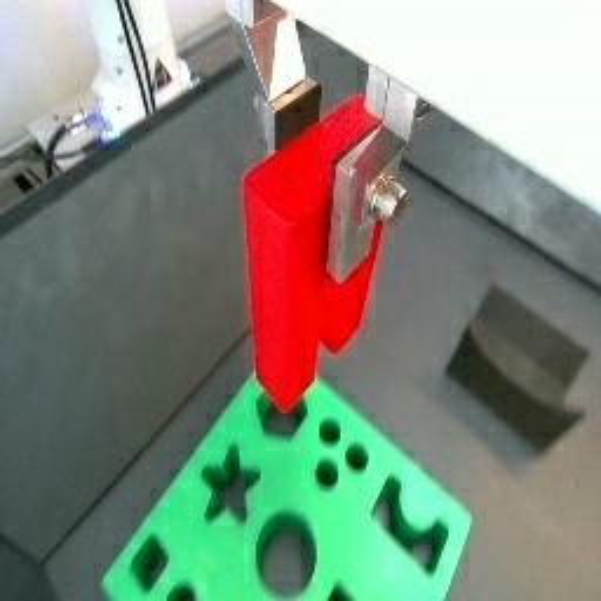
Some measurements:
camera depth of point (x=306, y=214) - 12.1 cm
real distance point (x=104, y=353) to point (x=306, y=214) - 32.9 cm
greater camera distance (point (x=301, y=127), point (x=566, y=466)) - Point (x=566, y=466)
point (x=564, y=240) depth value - 51.4 cm
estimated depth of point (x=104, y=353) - 37.6 cm
